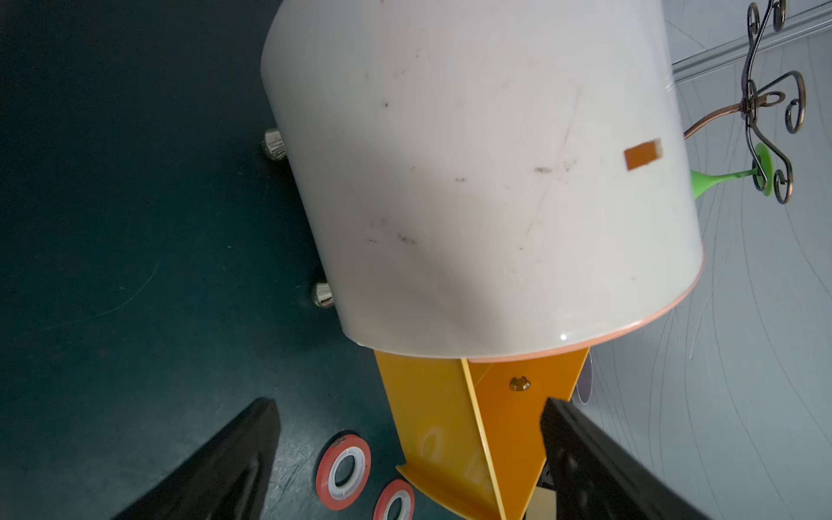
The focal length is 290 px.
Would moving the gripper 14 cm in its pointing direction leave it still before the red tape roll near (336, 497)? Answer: no
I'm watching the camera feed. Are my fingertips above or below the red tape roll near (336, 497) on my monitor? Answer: The fingertips appear above the red tape roll near (336, 497) in the image.
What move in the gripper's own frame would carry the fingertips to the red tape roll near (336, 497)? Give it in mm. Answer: Shift 67 mm left, 208 mm down and 75 mm forward.
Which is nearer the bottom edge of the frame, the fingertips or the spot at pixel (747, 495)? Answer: The spot at pixel (747, 495) is closer to the bottom edge than the fingertips.
